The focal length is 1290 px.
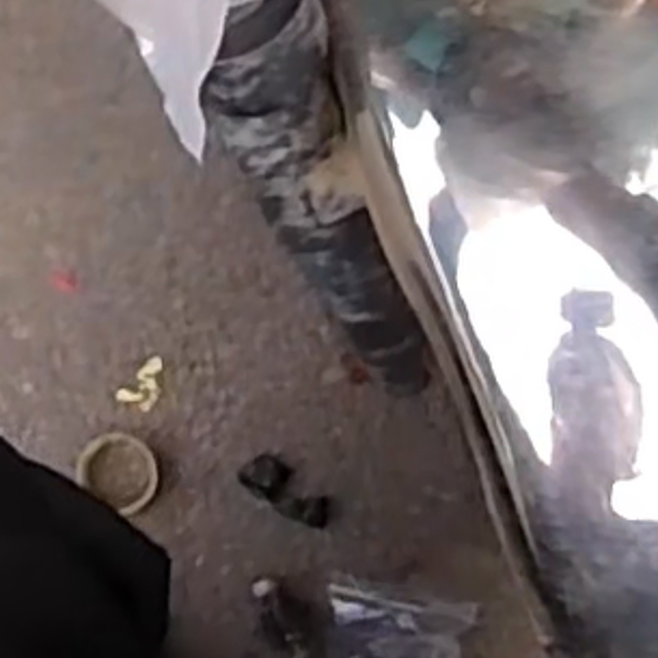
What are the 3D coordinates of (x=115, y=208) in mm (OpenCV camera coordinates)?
(-144, -81, 876)

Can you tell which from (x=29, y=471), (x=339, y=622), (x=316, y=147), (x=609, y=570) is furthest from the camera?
(x=339, y=622)

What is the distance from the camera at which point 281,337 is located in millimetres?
867

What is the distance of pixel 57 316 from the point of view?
0.87 meters

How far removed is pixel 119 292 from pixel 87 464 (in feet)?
0.39

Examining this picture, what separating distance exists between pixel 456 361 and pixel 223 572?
0.49 meters

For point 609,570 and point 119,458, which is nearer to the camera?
point 609,570

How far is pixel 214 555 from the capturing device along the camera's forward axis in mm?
849

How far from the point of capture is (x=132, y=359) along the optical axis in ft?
2.85

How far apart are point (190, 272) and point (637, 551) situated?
52.9 cm

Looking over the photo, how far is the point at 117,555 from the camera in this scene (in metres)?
0.55

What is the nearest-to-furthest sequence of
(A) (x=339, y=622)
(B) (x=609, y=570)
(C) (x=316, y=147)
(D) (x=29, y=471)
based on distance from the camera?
(B) (x=609, y=570) < (C) (x=316, y=147) < (D) (x=29, y=471) < (A) (x=339, y=622)

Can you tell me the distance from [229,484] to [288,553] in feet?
0.20

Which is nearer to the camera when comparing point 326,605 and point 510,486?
point 510,486

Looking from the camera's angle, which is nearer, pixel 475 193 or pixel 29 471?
pixel 475 193

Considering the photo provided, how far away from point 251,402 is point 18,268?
185 millimetres

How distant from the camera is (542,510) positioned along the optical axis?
1.277 ft

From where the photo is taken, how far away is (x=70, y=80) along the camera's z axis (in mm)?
882

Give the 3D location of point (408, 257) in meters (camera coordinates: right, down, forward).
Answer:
(0.025, -0.022, 0.400)

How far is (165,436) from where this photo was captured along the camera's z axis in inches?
33.76

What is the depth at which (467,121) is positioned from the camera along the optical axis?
43.1cm

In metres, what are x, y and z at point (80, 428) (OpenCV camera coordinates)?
(-0.167, 0.067, 0.861)

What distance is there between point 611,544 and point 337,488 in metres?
0.48
